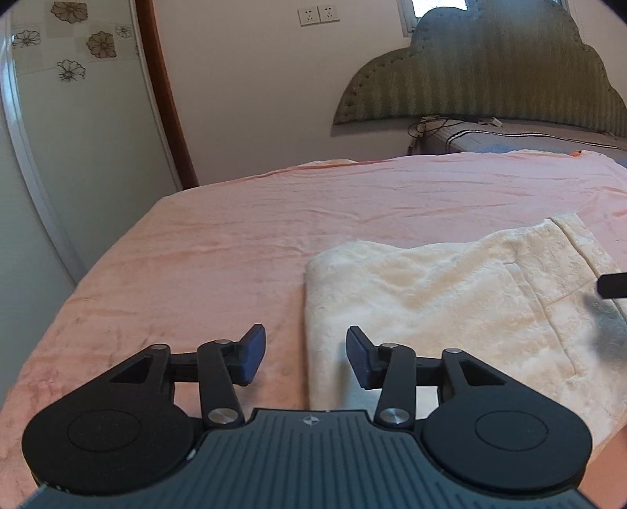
The real-world distance between the cream pants at <451, 302> and the green padded headboard at <482, 74> is approximately 136.3 centimetres.
Looking through the camera, the cream pants at <451, 302> is about 19.1 centimetres away.
For the green padded headboard at <482, 74> versus the spot at pixel <521, 357>, closer to the camera is the spot at pixel <521, 357>.
Measured point to point, the pink bed at <255, 251> and the spot at pixel <386, 146> are 112.2 centimetres apart.
From the camera's viewpoint, the farther of the pink bed at <255, 251> and the spot at pixel <304, 395> is the pink bed at <255, 251>.
The z-distance from the camera to the spot at pixel <448, 165> is 47.3 centimetres.
